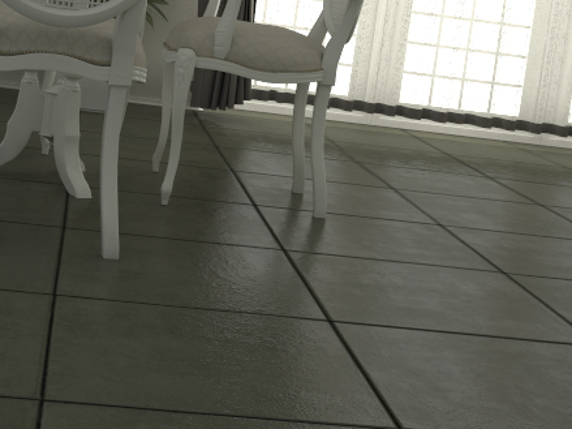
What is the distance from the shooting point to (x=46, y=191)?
343 centimetres

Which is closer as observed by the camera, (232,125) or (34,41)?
(34,41)

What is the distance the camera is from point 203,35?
11.1 feet

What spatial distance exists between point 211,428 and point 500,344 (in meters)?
0.90

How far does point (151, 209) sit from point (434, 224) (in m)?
0.96

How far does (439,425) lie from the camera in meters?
2.00

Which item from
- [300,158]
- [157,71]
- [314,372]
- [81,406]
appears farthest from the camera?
[157,71]

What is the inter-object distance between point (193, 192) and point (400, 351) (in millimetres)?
1502

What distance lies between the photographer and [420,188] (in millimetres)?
4481

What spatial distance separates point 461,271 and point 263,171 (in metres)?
1.35

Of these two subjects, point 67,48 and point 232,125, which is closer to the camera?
point 67,48

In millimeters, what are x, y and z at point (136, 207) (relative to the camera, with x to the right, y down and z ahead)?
(-438, -19, 3374)

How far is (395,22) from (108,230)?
3642 millimetres

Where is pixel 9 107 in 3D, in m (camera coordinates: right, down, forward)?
(-1.25, -0.48, 5.12)

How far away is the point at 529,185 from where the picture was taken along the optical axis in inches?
196

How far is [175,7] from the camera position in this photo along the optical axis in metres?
5.91

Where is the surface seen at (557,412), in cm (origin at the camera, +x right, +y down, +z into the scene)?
(49, 35, 216)

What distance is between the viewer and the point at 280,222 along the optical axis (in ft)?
11.4

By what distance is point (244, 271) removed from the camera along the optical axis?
2823mm

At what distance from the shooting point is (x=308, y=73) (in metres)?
3.49

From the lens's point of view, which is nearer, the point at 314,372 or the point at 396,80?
the point at 314,372

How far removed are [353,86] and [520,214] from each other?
6.57 feet

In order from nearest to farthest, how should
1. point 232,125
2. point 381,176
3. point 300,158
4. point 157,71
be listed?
point 300,158 < point 381,176 < point 232,125 < point 157,71
